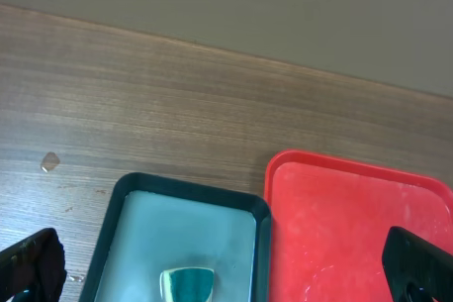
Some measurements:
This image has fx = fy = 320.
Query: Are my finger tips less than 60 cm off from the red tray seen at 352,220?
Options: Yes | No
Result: Yes
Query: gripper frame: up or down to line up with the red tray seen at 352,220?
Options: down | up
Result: down
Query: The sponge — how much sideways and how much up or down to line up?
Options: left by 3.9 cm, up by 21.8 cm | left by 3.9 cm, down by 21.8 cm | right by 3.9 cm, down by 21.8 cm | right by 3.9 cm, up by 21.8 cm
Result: left by 3.9 cm, down by 21.8 cm
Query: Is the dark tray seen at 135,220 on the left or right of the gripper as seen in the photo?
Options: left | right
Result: left
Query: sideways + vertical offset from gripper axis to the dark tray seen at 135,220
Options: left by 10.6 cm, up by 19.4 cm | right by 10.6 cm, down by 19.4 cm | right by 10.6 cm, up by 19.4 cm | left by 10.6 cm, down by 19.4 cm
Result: left by 10.6 cm, down by 19.4 cm
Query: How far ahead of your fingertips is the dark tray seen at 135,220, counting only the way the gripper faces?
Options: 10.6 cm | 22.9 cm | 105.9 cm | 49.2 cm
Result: 22.9 cm
